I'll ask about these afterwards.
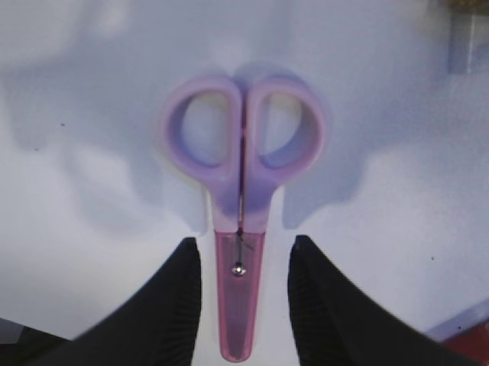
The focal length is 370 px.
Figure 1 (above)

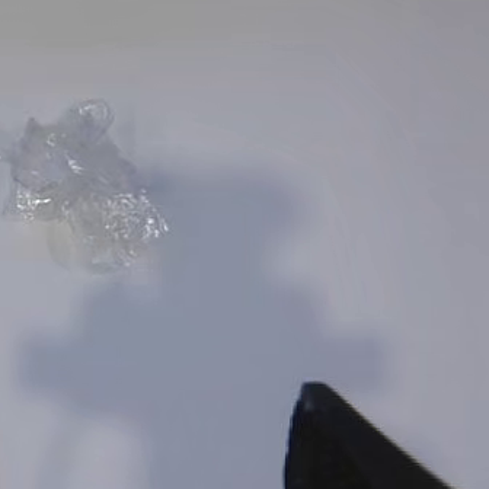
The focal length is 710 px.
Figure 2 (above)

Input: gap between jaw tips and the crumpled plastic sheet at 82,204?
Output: 25.2 cm
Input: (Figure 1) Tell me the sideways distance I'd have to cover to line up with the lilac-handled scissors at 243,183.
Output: right 0.1 cm
